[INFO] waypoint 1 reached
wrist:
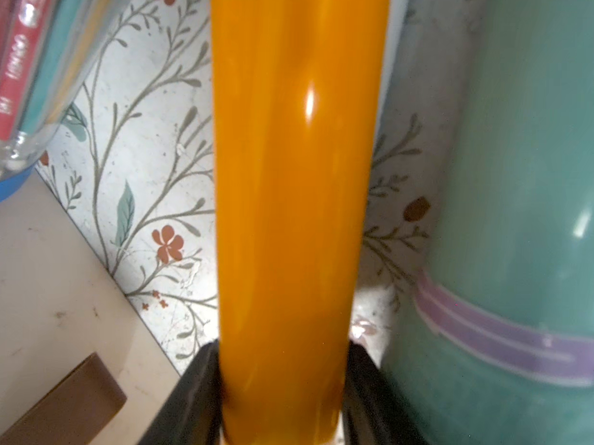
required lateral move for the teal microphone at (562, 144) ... Right.
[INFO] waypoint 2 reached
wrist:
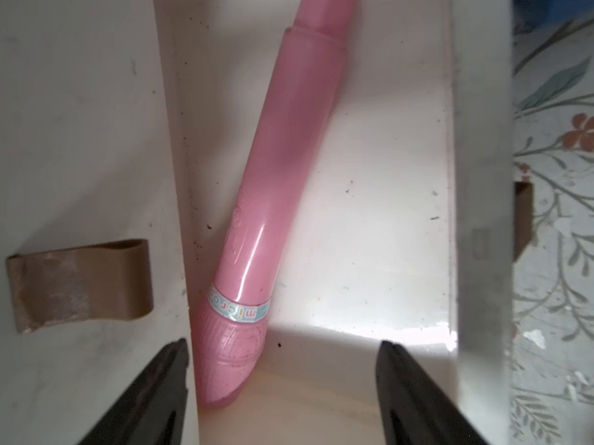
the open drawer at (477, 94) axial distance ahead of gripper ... 1.1 in.
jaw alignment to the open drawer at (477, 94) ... Right 2.1 in; up 2.6 in.
